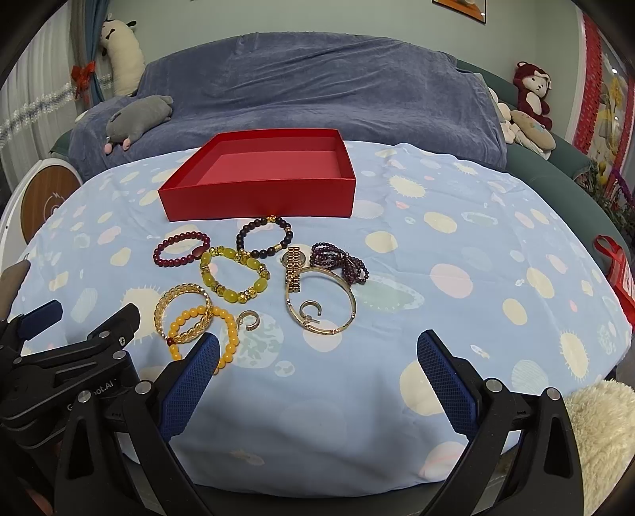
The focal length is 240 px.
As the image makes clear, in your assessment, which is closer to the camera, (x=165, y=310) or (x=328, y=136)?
(x=165, y=310)

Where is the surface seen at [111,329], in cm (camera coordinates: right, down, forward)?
(-11.3, 3.4, 9.5)

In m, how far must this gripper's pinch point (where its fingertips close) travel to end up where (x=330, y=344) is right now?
0.051

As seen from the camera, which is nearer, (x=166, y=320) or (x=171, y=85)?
(x=166, y=320)

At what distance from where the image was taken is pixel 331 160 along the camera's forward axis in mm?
412

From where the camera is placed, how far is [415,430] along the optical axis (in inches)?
5.04

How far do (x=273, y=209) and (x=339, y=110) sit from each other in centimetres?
93.0

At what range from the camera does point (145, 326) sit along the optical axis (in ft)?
0.572

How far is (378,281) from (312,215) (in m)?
0.118

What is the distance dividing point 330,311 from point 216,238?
154 mm

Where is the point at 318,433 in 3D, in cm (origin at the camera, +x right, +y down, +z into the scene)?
(0.0, 10.5, 13.0)

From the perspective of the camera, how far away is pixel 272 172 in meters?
0.374

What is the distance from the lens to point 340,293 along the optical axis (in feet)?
0.686

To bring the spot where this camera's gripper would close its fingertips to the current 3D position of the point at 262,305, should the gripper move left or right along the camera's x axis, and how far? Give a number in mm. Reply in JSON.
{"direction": "left", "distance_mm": 47}

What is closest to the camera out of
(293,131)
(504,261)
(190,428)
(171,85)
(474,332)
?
(190,428)

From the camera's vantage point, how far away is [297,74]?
1.004 m

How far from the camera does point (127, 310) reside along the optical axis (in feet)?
0.395

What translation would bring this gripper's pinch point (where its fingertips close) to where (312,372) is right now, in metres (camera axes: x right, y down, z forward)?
(-0.005, 0.036, 0.031)

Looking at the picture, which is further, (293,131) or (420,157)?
(420,157)

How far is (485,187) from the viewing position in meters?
0.390

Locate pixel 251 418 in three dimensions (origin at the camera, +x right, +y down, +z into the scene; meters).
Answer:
(-0.044, 0.099, 0.134)

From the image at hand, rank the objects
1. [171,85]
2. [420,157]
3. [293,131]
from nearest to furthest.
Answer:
[293,131]
[420,157]
[171,85]

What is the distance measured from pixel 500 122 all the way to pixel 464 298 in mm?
1430

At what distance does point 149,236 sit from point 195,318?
157mm

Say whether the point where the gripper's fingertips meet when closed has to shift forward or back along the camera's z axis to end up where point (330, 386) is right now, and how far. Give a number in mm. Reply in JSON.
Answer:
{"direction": "forward", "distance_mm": 23}

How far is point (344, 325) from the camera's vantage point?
187mm

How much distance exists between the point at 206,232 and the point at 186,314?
4.60 inches
